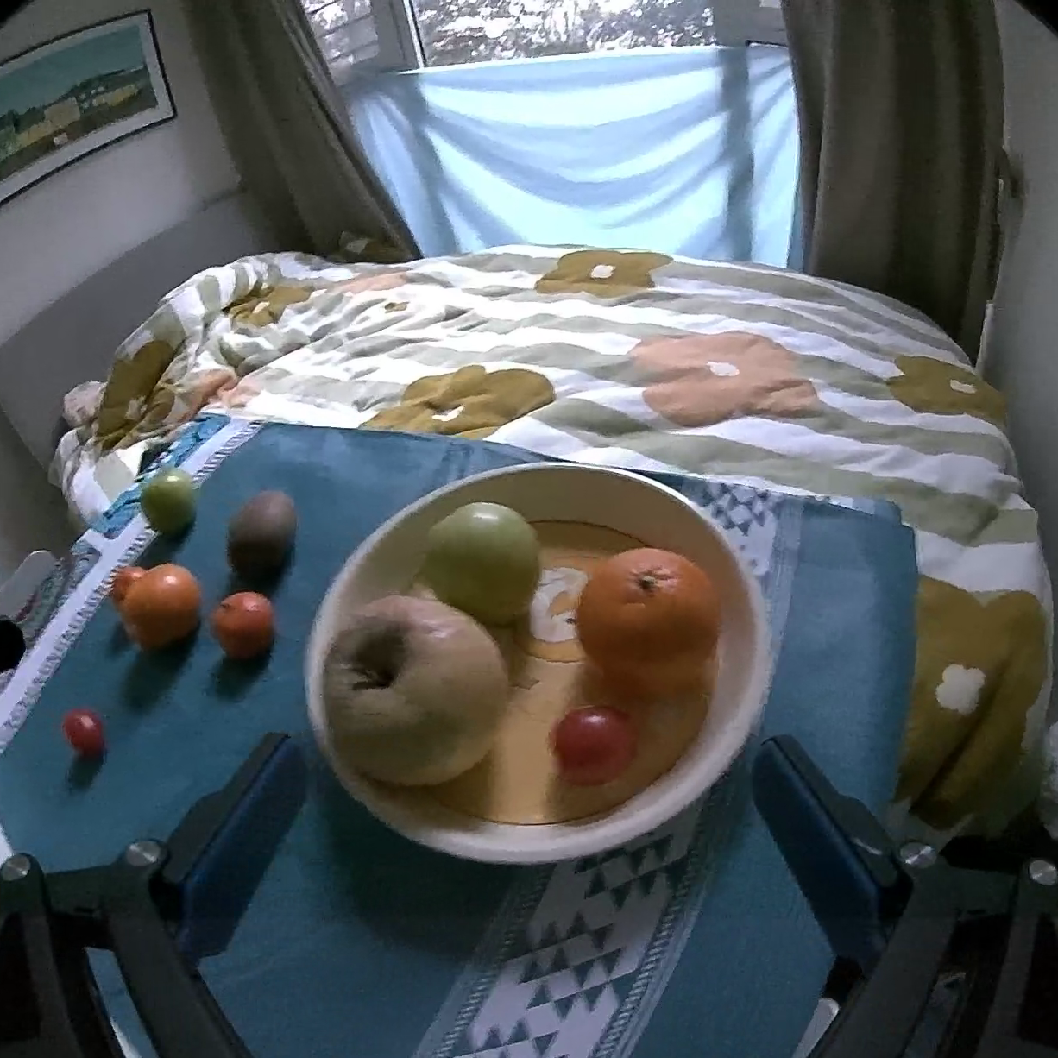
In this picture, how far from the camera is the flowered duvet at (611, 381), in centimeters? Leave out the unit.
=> 70.6
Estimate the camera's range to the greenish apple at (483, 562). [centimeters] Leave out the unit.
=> 22.2
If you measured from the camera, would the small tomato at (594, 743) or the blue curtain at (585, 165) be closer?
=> small tomato
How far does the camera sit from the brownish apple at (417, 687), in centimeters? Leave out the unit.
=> 17.0
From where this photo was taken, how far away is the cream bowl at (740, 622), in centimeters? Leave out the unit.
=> 20.8
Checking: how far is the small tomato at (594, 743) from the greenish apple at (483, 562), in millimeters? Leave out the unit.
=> 87
